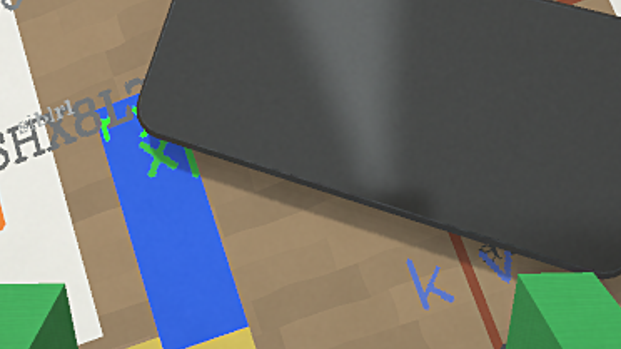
### Let me know the depth of the surface at (202, 167).
(A) 341 millimeters
(B) 173 millimeters
B

### How far away from the viewer does the phone at (419, 94) sit?
(A) 332 millimeters
(B) 158 millimeters
(C) 75 millimeters
(D) 36 millimeters
B

### How far from the camera would you say the surface at (358, 339) is?
(A) 350 millimeters
(B) 164 millimeters
(C) 77 millimeters
B

### depth of the surface at (57, 192)
(A) 178 millimeters
(B) 89 millimeters
A

### Depth to the surface at (484, 326), please.
(A) 160 millimeters
(B) 293 millimeters
A

### Where along the depth axis is the surface at (509, 44), counting from the camera?
(A) 156 millimeters
(B) 85 millimeters
(C) 525 millimeters
(D) 286 millimeters
A

### please estimate depth for the surface at (323, 288)
(A) 355 millimeters
(B) 78 millimeters
(C) 166 millimeters
(D) 756 millimeters
C

